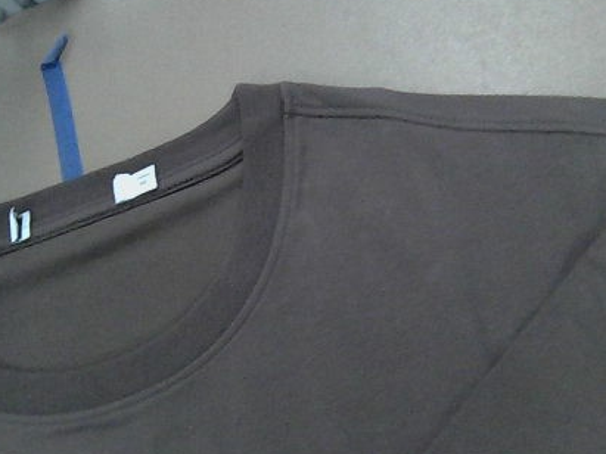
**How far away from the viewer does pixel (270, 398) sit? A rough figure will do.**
25 centimeters

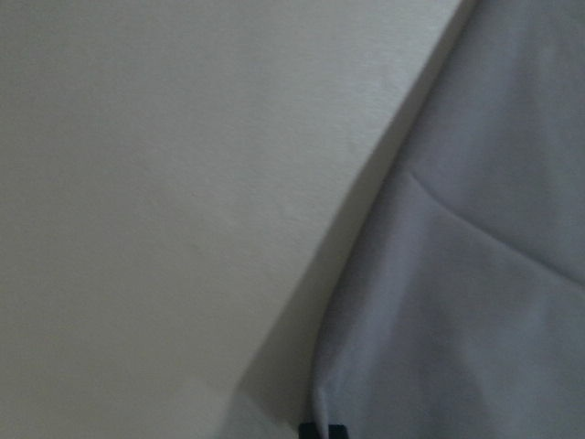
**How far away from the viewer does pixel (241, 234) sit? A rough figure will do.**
16 centimeters

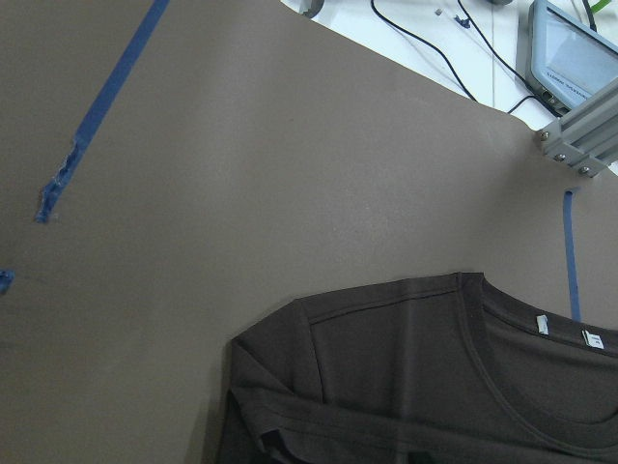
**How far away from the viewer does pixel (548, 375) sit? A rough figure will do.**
34 centimeters

